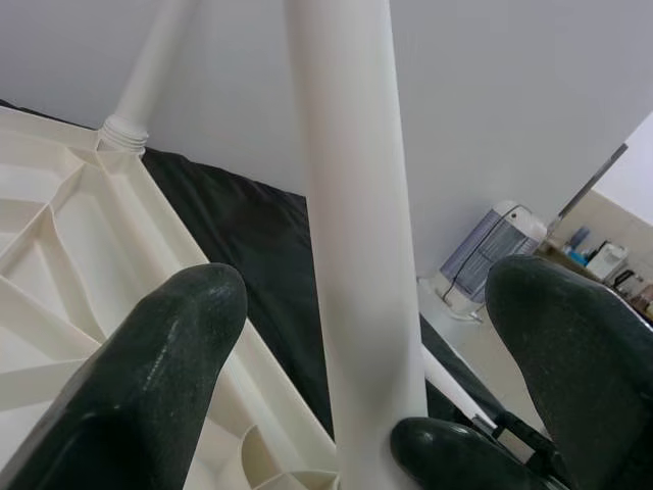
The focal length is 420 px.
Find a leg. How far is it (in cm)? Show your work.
Location: (352, 256)
Edge pixels: (312, 248), (412, 238)
Apparent size = sqrt((412 - 312)^2 + (248 - 238)^2) = 100 px
True size: about 3.3 cm
Distance from the camera = focal length * true size / apparent size = 420 * 3.3 / 100 = 13.9 cm
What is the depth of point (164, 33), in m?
0.44
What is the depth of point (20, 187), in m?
0.38
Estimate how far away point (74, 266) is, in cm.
32.6
